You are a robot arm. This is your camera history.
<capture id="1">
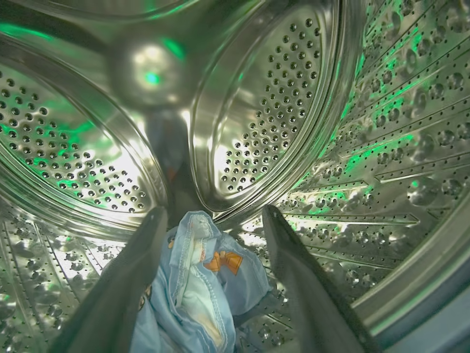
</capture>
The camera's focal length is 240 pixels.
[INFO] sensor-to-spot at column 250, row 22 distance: 0.274 m.
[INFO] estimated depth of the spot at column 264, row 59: 0.305 m.
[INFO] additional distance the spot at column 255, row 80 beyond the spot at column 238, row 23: 0.048 m.
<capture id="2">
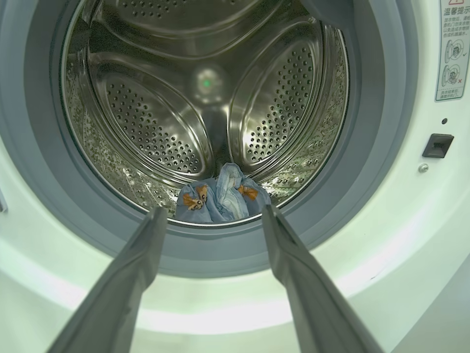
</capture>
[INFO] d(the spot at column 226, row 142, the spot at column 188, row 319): 0.366 m.
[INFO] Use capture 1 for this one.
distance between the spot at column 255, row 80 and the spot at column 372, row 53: 0.134 m.
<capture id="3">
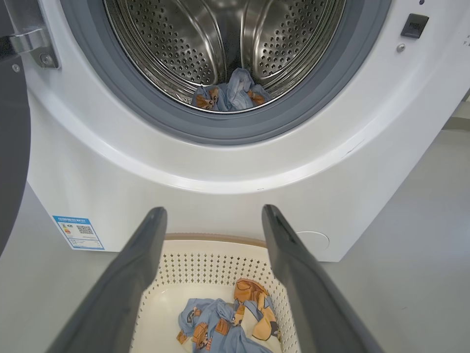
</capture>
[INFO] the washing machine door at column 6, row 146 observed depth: 0.217 m.
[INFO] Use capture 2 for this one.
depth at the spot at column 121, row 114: 0.522 m.
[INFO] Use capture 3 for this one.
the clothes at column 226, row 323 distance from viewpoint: 0.394 m.
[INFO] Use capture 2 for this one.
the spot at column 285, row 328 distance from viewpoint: 0.303 m.
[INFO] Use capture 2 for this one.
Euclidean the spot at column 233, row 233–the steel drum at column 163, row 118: 0.349 m.
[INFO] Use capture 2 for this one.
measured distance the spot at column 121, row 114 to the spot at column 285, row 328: 0.505 m.
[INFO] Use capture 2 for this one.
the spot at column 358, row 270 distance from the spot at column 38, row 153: 0.334 m.
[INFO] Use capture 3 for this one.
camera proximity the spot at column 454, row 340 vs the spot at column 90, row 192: The spot at column 90, row 192.
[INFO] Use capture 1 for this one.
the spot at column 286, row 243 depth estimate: 0.081 m.
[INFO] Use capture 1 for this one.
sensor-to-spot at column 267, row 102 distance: 0.333 m.
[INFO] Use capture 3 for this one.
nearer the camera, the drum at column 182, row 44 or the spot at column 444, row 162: The drum at column 182, row 44.
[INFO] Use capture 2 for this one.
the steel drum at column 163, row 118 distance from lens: 0.537 m.
